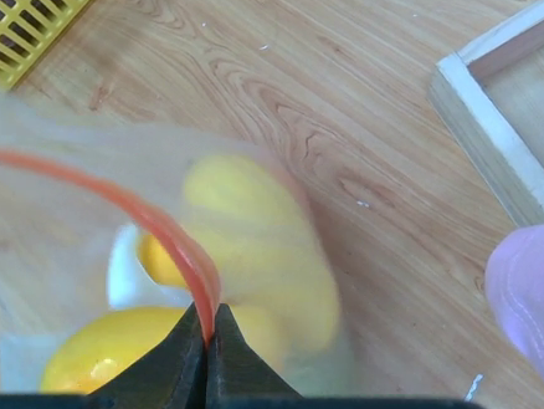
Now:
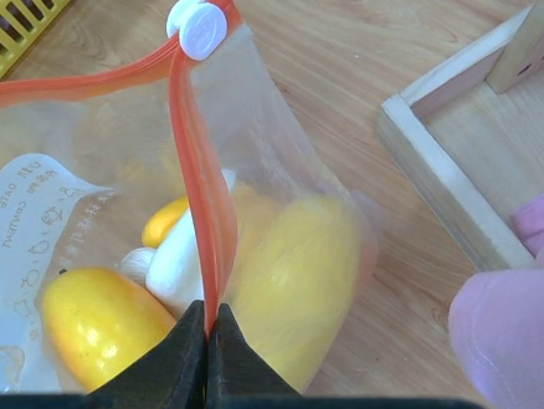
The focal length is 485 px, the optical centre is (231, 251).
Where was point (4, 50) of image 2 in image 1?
[63, 5]
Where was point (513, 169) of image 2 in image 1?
out of view
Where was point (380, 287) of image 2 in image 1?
[422, 253]
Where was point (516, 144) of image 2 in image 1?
out of view
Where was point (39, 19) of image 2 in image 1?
out of view
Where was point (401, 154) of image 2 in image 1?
[454, 117]
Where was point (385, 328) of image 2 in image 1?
[425, 294]
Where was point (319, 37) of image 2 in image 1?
out of view
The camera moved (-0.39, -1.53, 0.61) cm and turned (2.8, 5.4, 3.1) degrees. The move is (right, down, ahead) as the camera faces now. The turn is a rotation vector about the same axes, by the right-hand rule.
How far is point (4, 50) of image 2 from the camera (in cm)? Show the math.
In image 1: (63, 5)
Lens distortion: small
Without the rotation = (63, 5) rotated by (-2.8, -5.4, -3.1) degrees = (2, 36)
Parallax in y = 36 - 50 = -14 px
Pixels from centre = 36 - 251 = -215 px
Depth = (focal length · move down - pixels from centre · move ahead) / parallax = (485 · (-1.53) - (-215) · 0.61) / (-14) = (-742.05 - (-131.15)) / (-14) = -610.9 / (-14) = 43.6 cm
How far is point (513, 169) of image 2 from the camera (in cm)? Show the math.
In image 1: out of view, so can't triangulate
Depth ≈ 36.0 cm
